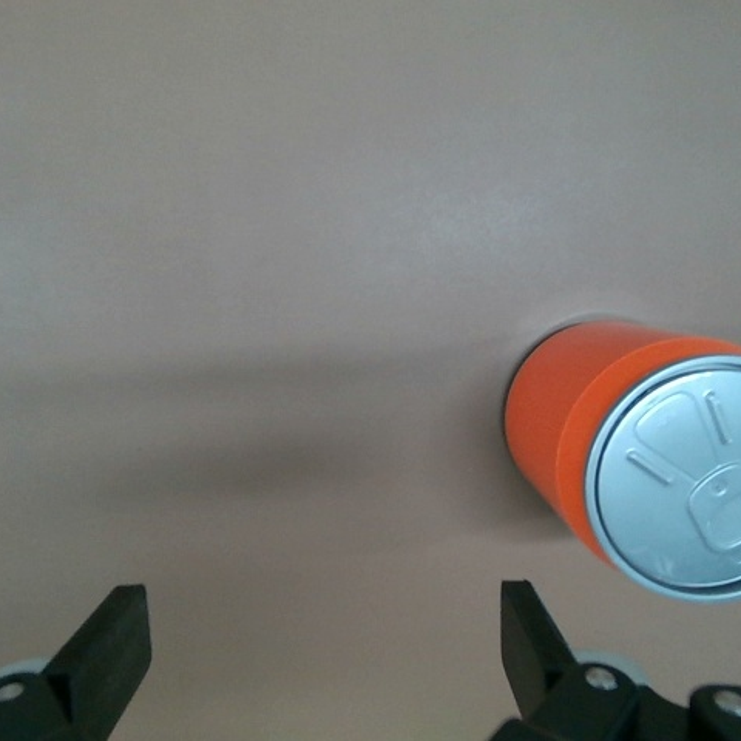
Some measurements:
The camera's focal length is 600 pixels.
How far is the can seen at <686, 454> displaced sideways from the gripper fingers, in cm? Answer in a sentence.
To line the gripper up with the can seen at <686, 454>, it needs to move 21.8 centimeters right.

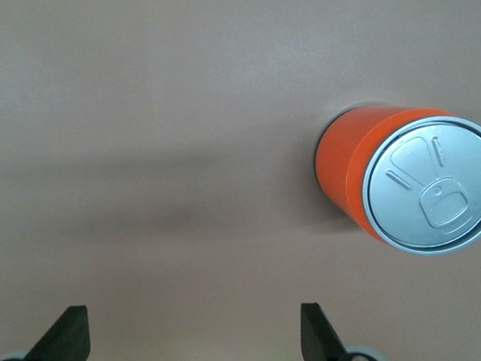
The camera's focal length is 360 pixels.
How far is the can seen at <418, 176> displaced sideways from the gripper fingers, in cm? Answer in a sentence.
To line the gripper up with the can seen at <418, 176>, it needs to move 24.2 centimeters right.

